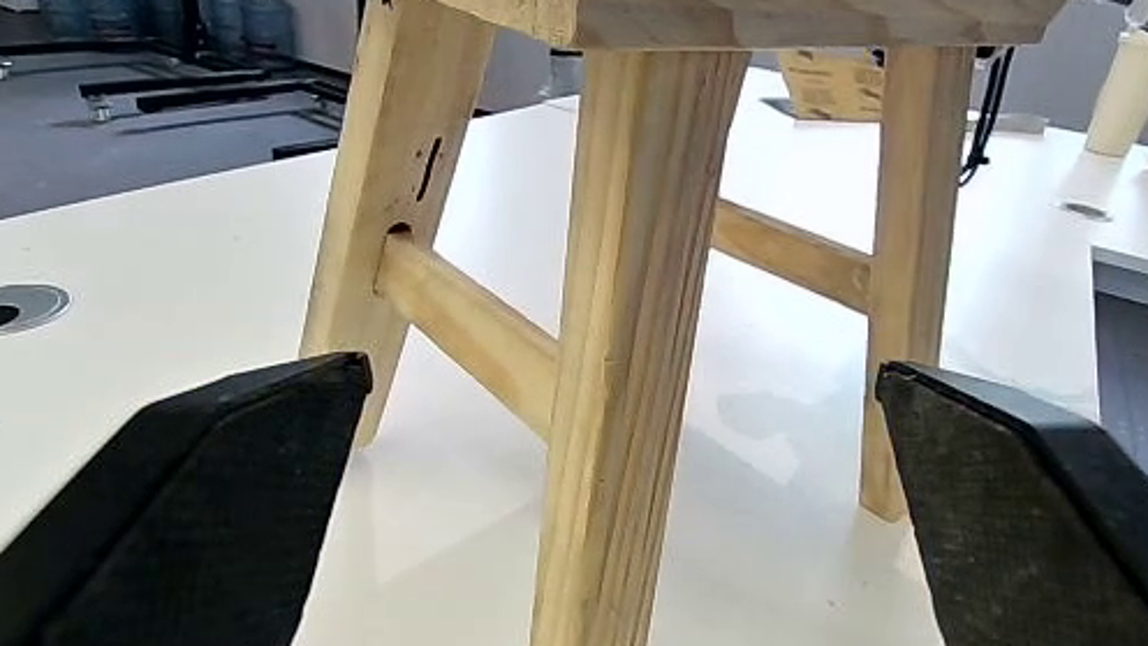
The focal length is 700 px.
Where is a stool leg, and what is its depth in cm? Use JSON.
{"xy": [653, 109], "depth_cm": 13.6}
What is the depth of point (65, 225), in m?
0.473
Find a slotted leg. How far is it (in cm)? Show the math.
Location: (926, 91)
Endpoints: (871, 277), (944, 286)
Apparent span = sqrt((944 - 871)**2 + (286 - 277)**2) = 74 px
Physical span ~ 2.7 cm
Distance = focal length * physical span / apparent span = 700 * 2.7 / 74 = 25.5 cm
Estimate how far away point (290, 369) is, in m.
0.089
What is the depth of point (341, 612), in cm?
25.1
